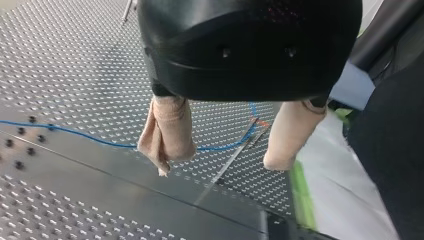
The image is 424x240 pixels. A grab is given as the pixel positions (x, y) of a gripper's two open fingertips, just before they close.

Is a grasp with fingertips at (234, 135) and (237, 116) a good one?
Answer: No

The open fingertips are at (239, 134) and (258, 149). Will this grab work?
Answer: Yes

